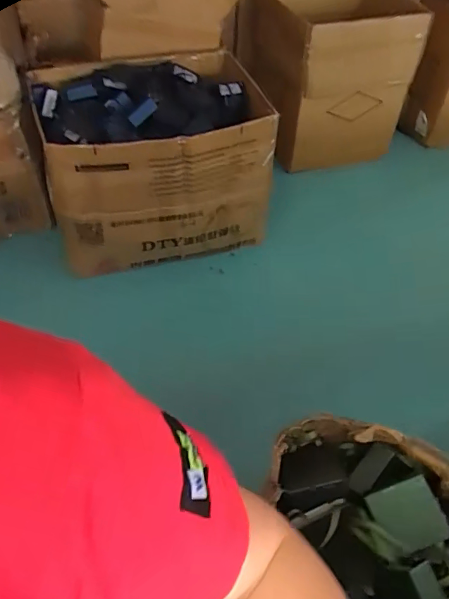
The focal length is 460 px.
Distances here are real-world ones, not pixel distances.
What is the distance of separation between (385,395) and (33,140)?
5.035 ft

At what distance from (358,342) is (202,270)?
70.0cm

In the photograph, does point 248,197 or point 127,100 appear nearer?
point 127,100

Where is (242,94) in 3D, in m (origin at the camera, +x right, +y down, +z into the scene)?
(0.051, -0.585, 1.298)

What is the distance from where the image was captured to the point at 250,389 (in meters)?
1.84

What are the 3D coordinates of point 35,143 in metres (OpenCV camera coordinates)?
(-0.549, -0.452, 1.320)

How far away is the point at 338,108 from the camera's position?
1698mm

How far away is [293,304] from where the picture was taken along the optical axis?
180.5 centimetres

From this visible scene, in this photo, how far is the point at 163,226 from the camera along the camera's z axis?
1.31 metres

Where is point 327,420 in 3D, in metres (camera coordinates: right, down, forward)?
(0.170, 0.198, 0.748)

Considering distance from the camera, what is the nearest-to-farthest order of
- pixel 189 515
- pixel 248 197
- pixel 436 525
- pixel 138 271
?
pixel 189 515 < pixel 436 525 < pixel 248 197 < pixel 138 271

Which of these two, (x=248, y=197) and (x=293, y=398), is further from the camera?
(x=293, y=398)

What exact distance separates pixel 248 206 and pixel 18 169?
2.302ft

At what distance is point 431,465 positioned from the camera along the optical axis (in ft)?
2.37

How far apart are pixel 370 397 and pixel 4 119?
1.56 metres

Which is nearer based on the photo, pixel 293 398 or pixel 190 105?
pixel 190 105

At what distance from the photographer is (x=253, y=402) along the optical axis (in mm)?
1842

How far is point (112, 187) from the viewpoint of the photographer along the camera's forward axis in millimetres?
1191

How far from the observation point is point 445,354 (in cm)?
174.1

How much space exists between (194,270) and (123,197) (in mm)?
484

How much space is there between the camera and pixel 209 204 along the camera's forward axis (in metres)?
1.31

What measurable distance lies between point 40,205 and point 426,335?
1.48 meters

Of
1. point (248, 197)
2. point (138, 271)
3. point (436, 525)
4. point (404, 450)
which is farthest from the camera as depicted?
point (138, 271)
